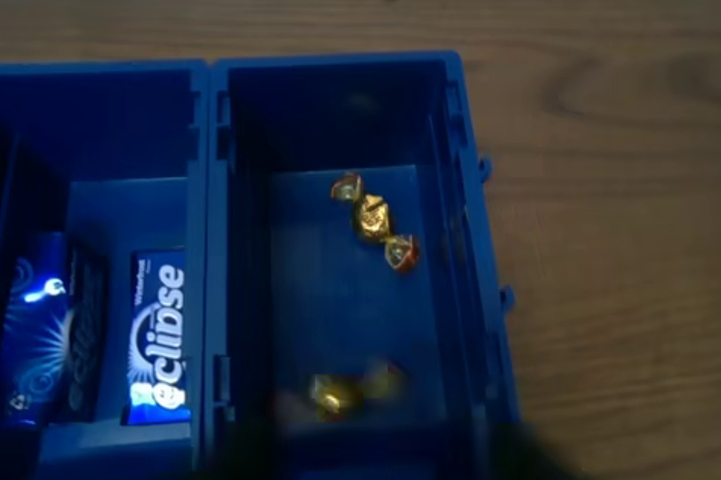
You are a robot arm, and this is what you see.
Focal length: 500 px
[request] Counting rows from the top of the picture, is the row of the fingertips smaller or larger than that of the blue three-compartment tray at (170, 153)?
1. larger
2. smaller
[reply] 1
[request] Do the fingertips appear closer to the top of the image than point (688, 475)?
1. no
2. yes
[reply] 2
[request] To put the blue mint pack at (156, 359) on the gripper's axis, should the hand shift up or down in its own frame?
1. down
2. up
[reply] 1
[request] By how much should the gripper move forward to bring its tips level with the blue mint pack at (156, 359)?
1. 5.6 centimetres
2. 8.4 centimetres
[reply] 2
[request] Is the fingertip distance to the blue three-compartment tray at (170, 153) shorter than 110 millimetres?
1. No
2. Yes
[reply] 1
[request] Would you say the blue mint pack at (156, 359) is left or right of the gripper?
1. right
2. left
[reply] 2
